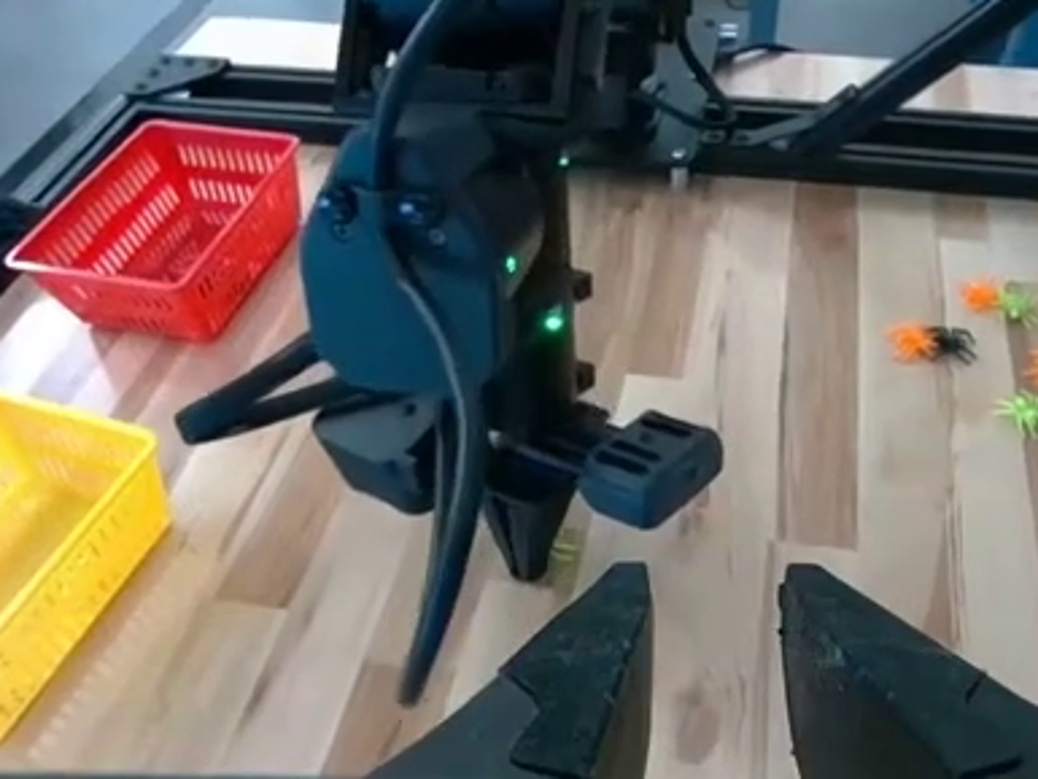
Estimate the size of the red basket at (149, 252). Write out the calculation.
Real size ≈ 15.5 cm
Opposite edges: (95, 321), (235, 130)
Size in the image = √((235 - 95)² + (321 - 130)²) = 237 px
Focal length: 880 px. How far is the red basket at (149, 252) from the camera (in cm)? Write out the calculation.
Depth = focal length × real size / size in the image = 880 × 15.5 / 237 = 57.6 cm
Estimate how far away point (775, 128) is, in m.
0.612
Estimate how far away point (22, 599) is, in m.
0.355
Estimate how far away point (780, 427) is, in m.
0.480
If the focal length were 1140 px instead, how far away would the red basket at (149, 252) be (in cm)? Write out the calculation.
Depth = focal length × real size / size in the image = 1140 × 15.5 / 237 = 74.6 cm
